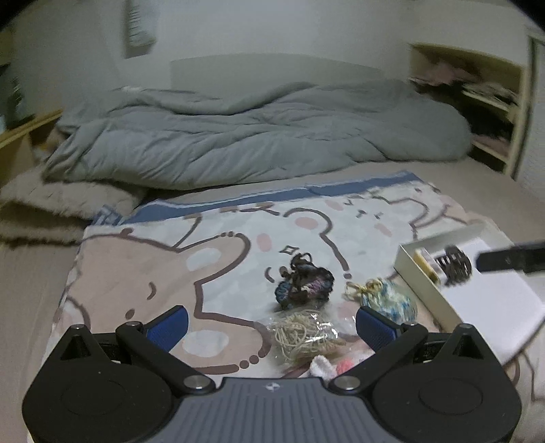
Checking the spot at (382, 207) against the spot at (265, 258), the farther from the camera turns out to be the spot at (382, 207).
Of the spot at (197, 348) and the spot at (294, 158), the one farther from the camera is the spot at (294, 158).
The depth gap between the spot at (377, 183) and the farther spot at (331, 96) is 28 centimetres.
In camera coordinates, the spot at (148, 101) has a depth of 71 centimetres.
